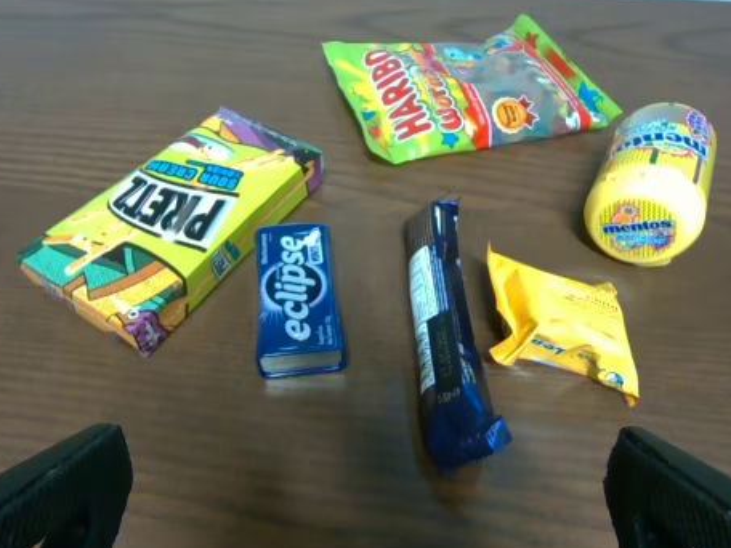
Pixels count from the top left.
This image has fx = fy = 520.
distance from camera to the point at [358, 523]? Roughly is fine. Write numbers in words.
twenty centimetres
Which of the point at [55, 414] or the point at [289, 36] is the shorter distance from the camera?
the point at [55, 414]
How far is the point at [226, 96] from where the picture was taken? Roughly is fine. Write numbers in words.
thirty-nine centimetres
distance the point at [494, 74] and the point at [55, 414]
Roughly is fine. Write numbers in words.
thirty-four centimetres
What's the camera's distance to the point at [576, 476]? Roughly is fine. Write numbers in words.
twenty-two centimetres
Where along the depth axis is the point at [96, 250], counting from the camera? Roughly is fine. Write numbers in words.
twenty-five centimetres
